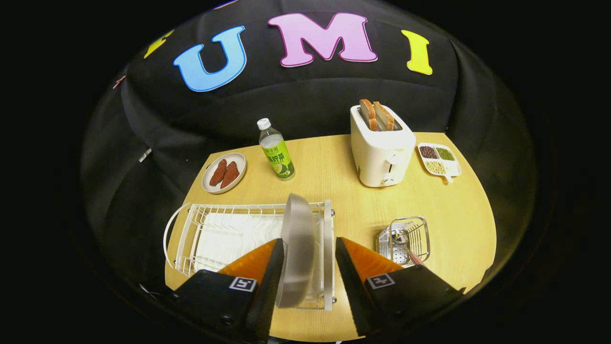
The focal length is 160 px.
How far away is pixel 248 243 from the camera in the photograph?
331 mm

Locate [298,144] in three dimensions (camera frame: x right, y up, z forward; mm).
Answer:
(-44, 152, 591)

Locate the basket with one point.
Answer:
(420, 229)

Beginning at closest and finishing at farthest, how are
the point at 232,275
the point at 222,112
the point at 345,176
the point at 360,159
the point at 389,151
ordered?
the point at 232,275 → the point at 389,151 → the point at 360,159 → the point at 345,176 → the point at 222,112

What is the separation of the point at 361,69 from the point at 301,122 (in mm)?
333

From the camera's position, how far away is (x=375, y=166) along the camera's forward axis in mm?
327

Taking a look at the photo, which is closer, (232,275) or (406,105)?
(232,275)

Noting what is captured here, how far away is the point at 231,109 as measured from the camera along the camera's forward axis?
490mm

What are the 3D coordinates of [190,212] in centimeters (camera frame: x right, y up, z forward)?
(-35.5, -11.6, 35.5)

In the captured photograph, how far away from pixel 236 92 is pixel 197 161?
48.8 centimetres

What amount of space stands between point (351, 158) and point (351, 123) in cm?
13.0

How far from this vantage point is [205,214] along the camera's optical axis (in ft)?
1.36

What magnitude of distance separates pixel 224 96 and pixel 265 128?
32.6 centimetres

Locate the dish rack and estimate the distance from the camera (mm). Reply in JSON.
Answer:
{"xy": [210, 234], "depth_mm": 360}

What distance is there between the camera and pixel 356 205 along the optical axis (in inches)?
14.50

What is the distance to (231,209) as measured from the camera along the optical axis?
0.41 meters

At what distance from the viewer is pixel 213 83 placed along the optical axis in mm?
381

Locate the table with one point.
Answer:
(458, 210)

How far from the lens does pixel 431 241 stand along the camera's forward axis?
0.26 m

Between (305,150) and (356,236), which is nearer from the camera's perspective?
(356,236)
